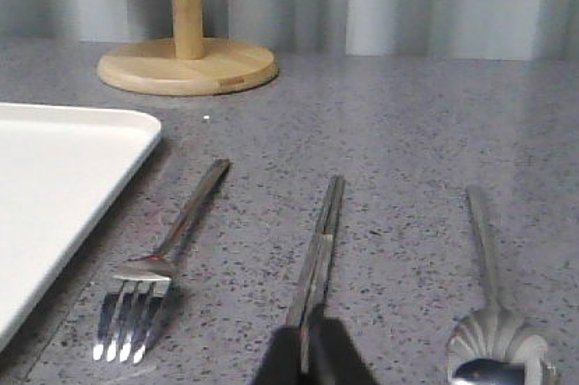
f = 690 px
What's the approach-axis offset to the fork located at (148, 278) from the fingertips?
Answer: Roughly 15.5 centimeters.
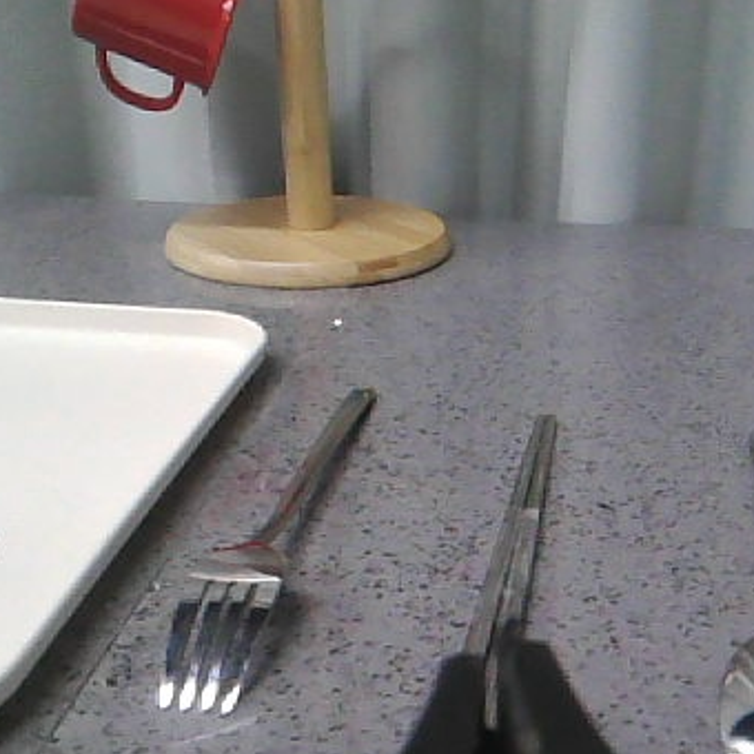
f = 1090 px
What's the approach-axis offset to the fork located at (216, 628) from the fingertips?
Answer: Roughly 13.6 centimeters.
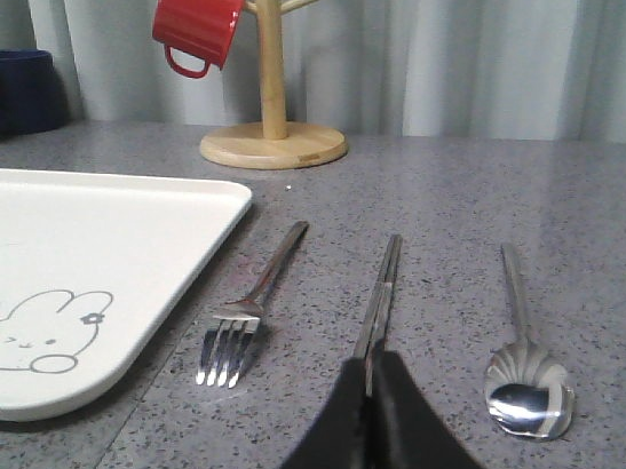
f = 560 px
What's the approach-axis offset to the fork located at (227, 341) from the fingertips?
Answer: Roughly 13.9 centimeters.
